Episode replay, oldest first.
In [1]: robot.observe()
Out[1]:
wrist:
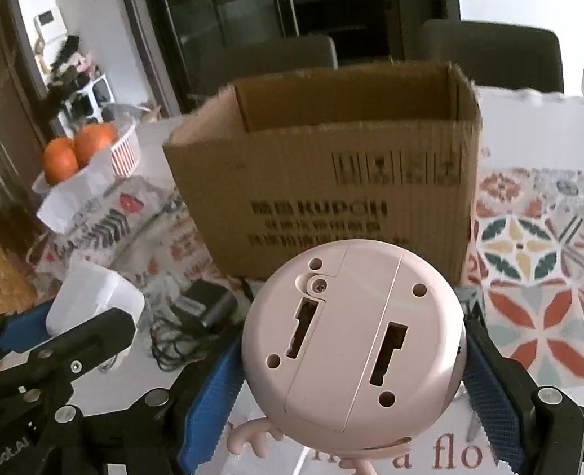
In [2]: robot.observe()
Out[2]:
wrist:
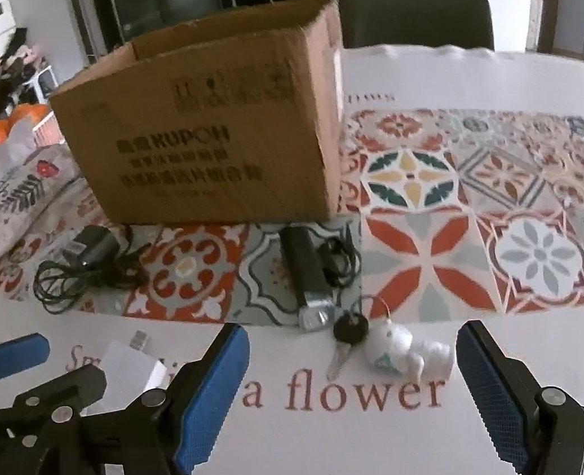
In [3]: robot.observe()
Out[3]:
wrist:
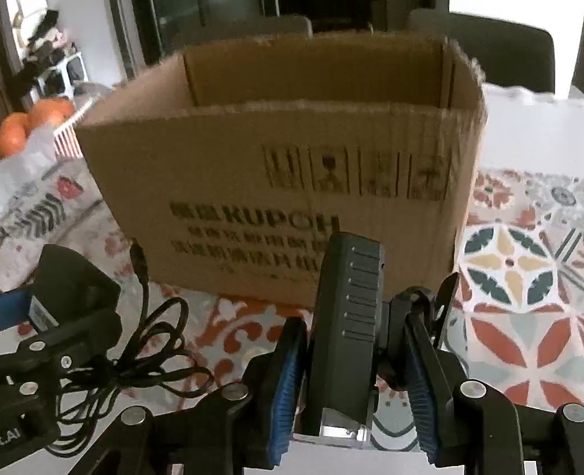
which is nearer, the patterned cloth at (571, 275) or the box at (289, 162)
the box

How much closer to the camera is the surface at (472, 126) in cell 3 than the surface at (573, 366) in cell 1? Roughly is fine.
71 mm

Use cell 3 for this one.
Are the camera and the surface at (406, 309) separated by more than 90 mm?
yes

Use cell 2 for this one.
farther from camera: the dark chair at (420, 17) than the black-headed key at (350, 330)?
yes

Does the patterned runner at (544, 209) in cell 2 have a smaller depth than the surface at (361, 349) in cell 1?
no

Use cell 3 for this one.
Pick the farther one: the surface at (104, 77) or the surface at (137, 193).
the surface at (104, 77)

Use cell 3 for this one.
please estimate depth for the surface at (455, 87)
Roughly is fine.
185 mm

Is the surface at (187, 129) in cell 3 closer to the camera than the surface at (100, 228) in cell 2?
yes

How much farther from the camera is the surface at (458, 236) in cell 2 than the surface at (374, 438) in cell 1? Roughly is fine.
159 mm

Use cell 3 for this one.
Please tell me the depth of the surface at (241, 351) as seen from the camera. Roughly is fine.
228 mm

